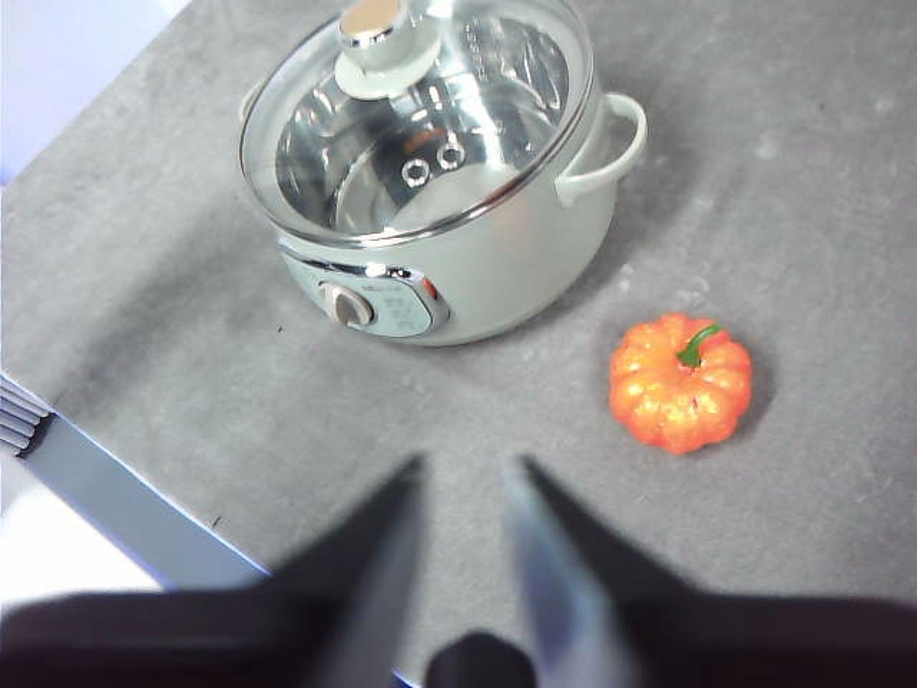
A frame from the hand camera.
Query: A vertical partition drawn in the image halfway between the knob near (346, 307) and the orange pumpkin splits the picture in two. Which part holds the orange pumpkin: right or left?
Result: Right
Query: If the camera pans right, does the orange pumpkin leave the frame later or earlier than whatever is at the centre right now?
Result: Later
